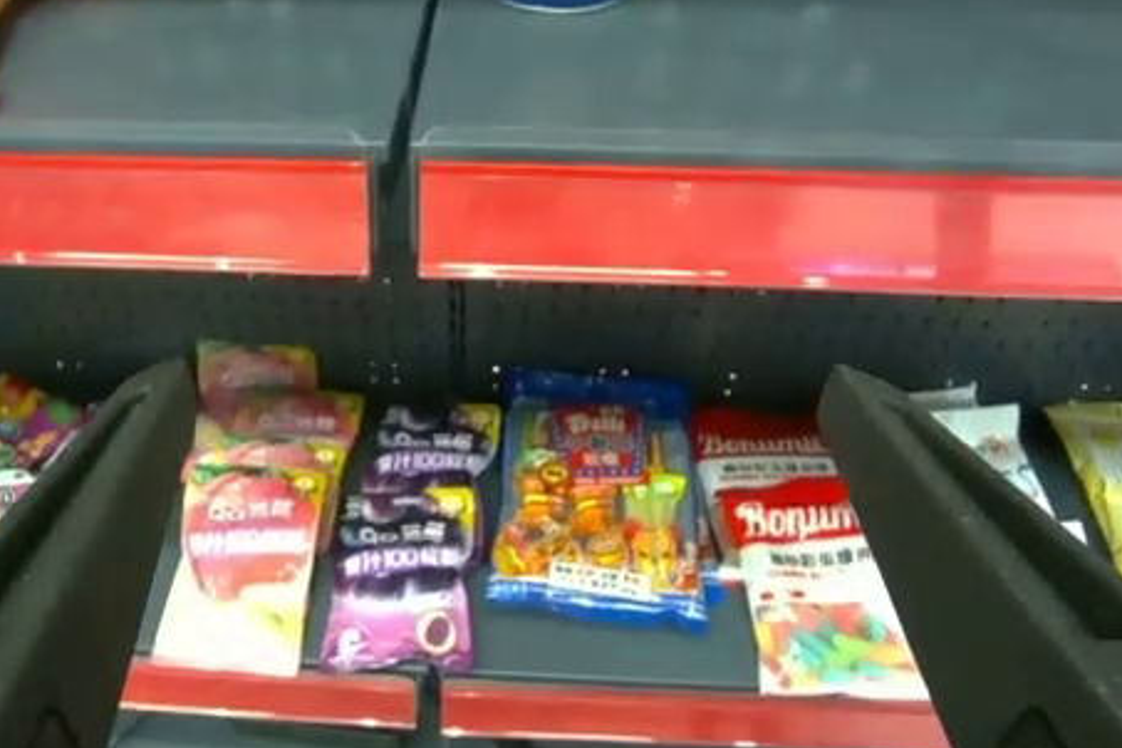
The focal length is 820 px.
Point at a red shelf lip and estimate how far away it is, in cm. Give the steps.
Pixel: (60, 211)
Opposite edges: (14, 264), (17, 155)
Apparent span = √((17 - 14)² + (264 - 155)²) = 109 px
Physical span ≈ 3.9 cm
Distance = focal length × physical span / apparent span = 820 × 3.9 / 109 = 29.3 cm
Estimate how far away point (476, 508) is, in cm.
66.4
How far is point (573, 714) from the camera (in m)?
0.588
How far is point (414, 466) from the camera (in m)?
0.693
